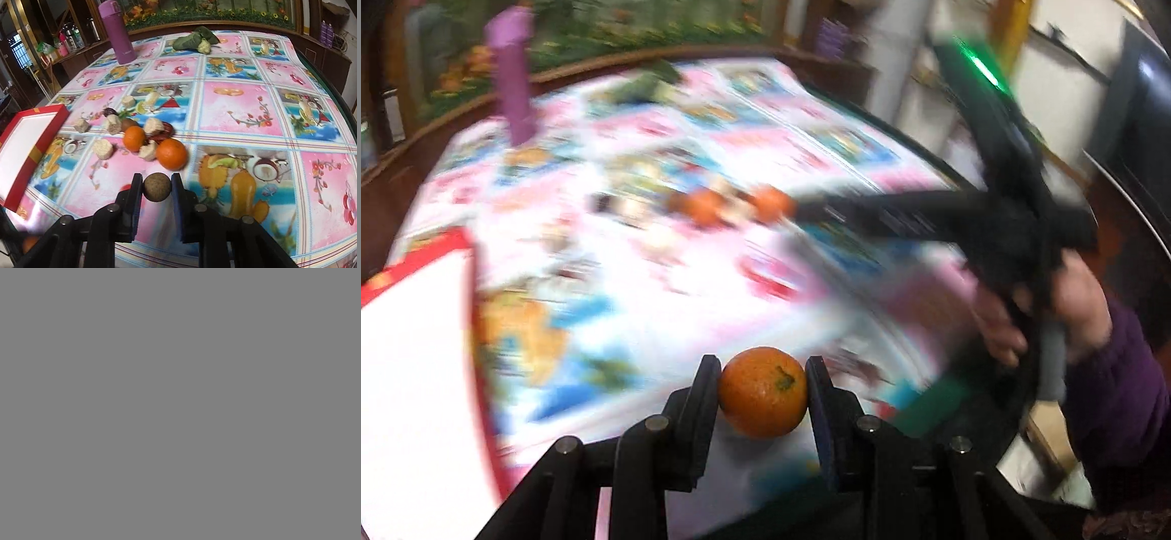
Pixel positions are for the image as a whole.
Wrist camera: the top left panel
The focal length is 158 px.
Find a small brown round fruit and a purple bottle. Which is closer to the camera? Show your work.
Small brown round fruit: at (157, 186), depth ~ 11.1 cm
Purple bottle: at (118, 35), depth ~ 38.9 cm
Compare the depths: 11.1 < 38.9
Answer: small brown round fruit
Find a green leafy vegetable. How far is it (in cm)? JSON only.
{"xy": [195, 39], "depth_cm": 36.5}
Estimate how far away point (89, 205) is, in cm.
16.5
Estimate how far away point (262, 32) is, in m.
0.761
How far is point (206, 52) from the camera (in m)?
0.368
